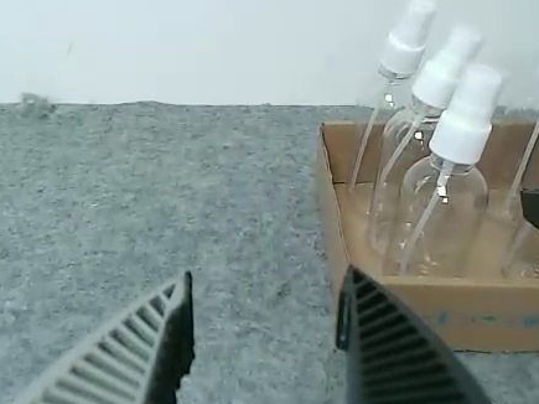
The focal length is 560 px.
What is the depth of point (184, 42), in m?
0.49
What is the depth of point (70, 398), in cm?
8.6
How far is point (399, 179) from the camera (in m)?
0.33
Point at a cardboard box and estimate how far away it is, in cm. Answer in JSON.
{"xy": [480, 311], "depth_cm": 28.0}
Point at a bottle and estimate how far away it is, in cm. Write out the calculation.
Pixel: (444, 193)
Edges: (415, 164), (485, 181)
Size in the image = sqrt((485 - 415)**2 + (181 - 164)**2) = 72 px
True size ~ 3.7 cm
Distance = focal length * true size / size in the image = 560 * 3.7 / 72 = 28.8 cm
